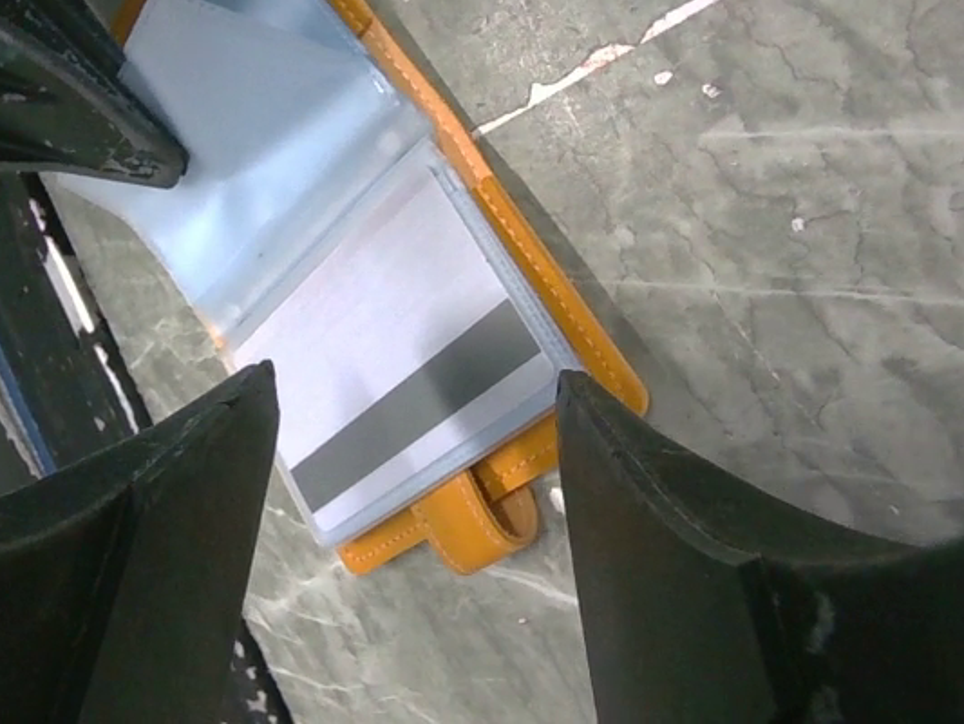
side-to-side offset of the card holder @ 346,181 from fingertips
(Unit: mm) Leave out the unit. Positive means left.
17

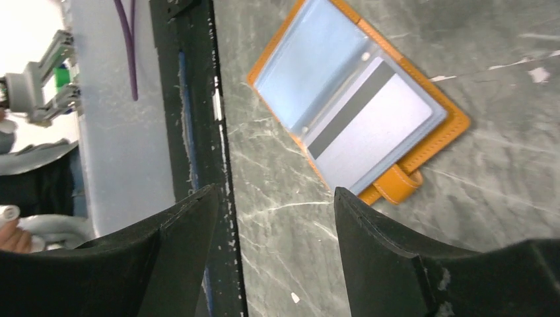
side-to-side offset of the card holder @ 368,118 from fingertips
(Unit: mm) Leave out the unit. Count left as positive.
-61

